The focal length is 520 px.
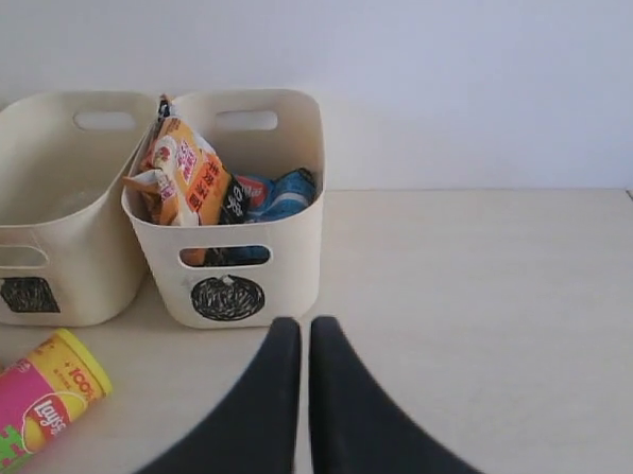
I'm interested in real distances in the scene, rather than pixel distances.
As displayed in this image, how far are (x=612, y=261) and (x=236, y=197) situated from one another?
0.413 metres

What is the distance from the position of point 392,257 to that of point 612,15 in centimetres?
33.1

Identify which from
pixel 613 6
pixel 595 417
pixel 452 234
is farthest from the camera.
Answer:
pixel 452 234

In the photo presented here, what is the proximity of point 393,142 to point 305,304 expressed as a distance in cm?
24.2

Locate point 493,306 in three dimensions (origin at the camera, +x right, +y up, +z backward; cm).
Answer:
(17.8, -7.0, -53.5)

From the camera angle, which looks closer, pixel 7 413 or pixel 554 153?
pixel 7 413

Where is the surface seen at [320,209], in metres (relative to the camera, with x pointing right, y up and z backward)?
(0.003, 0.024, -0.446)

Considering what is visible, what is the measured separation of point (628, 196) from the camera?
66.0cm

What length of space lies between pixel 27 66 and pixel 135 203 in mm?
268

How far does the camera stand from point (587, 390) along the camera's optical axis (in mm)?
462

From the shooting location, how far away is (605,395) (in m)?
0.459

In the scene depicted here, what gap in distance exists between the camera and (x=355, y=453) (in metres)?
0.068

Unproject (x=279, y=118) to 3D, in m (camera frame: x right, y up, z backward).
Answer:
(-0.043, 0.140, -0.608)

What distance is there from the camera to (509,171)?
25.95 inches

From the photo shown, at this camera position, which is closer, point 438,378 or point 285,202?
point 438,378

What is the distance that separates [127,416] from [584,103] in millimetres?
570

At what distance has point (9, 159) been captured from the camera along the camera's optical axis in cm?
58.7

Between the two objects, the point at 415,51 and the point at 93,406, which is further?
the point at 415,51

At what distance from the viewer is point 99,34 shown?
559 mm

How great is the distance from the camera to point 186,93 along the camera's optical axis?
1.981ft

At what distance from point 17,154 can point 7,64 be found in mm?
102

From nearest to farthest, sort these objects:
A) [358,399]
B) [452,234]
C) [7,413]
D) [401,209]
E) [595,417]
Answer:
[358,399] < [7,413] < [595,417] < [452,234] < [401,209]

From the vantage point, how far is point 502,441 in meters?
0.431
